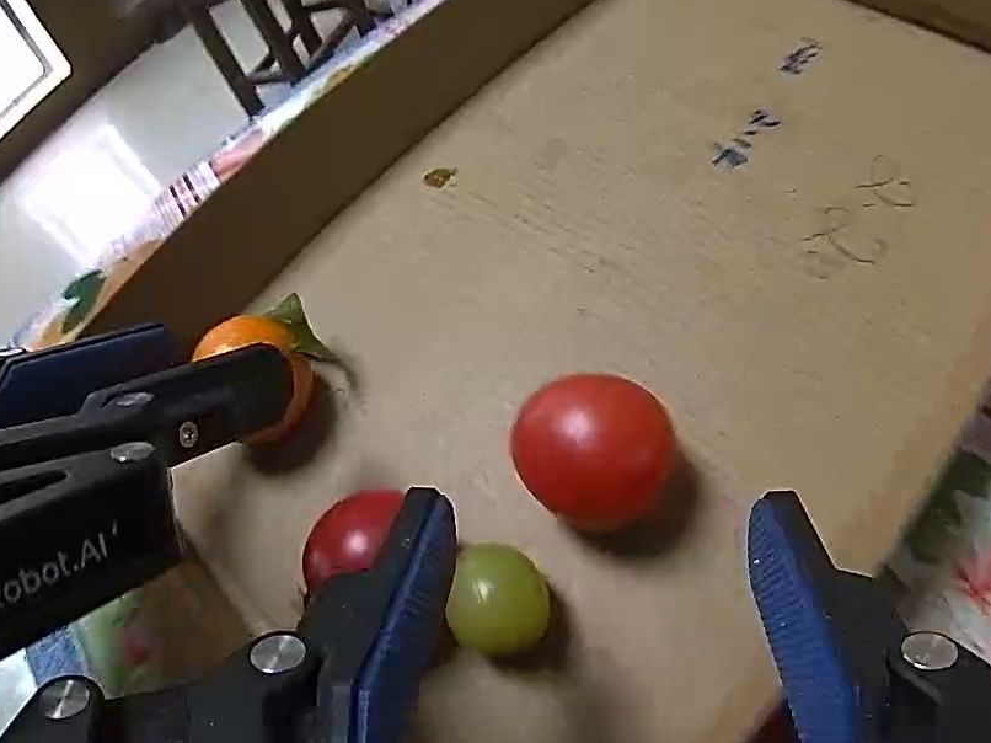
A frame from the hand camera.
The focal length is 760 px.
Q: how wide would u say the red tomato at (593, 452) is
A: About 0.034 meters across.
Q: Can you tell how far the red tomato at (593, 452) is from the camera?
A: The camera is 0.147 meters from the red tomato at (593, 452).
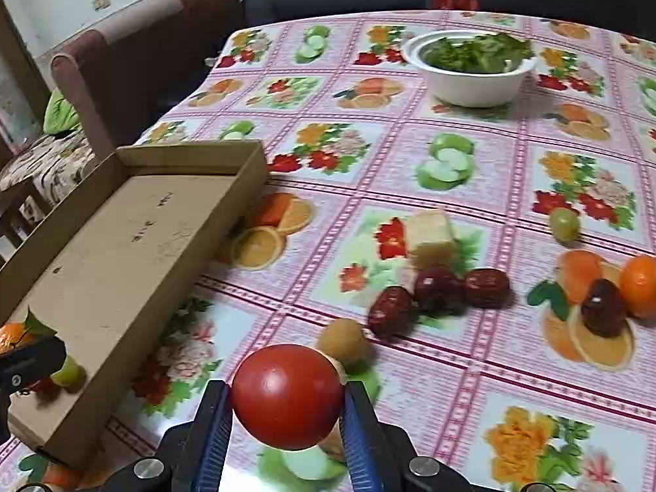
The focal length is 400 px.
Q: Can you tell how far the red tomato at (288, 394) is from the camera?
A: The camera is 0.109 meters from the red tomato at (288, 394).
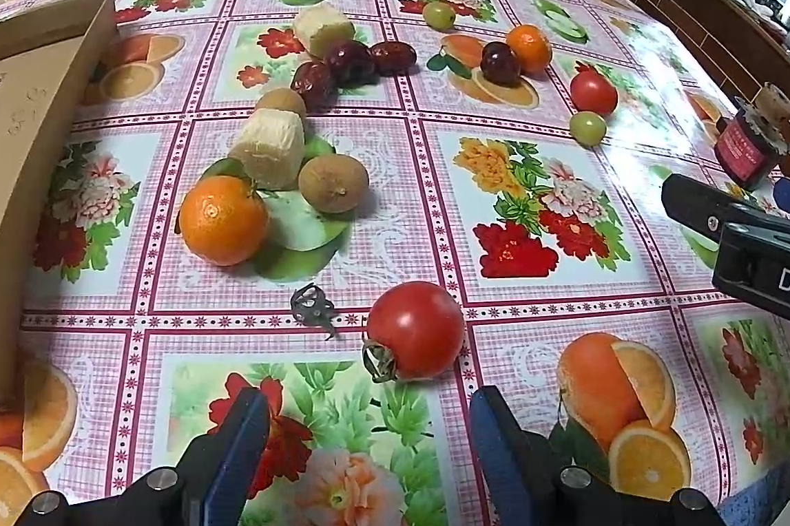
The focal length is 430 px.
Q: Can you tell how far the orange at (222, 217) is from the camera?
A: The camera is 0.140 meters from the orange at (222, 217).
